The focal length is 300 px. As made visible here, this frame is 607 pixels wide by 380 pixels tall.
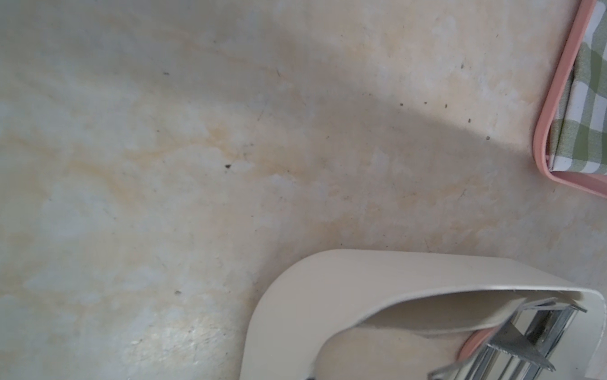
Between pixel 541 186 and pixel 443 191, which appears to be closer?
pixel 443 191

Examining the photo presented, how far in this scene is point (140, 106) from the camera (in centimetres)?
13.8

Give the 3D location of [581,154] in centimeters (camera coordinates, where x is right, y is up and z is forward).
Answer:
(22.4, 2.8, 21.0)

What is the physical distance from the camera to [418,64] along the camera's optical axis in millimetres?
167

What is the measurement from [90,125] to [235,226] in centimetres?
6.7

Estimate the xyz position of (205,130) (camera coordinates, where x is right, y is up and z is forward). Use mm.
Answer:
(-41, 24, 147)

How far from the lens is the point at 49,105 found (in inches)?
5.14

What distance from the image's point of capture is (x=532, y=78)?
19.4cm

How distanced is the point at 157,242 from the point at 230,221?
0.105ft

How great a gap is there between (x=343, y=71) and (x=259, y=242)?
3.71 inches

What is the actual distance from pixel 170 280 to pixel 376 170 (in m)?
0.12

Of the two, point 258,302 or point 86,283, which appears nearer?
point 86,283

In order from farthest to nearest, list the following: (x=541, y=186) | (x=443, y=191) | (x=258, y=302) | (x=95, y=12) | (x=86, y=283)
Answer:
(x=541, y=186)
(x=443, y=191)
(x=258, y=302)
(x=86, y=283)
(x=95, y=12)

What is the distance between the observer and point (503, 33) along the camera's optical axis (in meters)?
0.18

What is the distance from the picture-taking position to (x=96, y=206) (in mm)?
143

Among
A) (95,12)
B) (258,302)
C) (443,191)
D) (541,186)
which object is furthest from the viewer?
(541,186)

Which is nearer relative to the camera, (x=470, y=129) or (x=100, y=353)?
(x=100, y=353)

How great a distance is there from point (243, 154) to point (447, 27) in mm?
131

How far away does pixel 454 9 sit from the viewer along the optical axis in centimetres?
16.4

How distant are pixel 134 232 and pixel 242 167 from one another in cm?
5.3

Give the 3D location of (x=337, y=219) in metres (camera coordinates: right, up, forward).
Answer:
(0.021, -0.017, 0.178)

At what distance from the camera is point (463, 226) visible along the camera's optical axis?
21.2 cm

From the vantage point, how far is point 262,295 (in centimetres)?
17.2
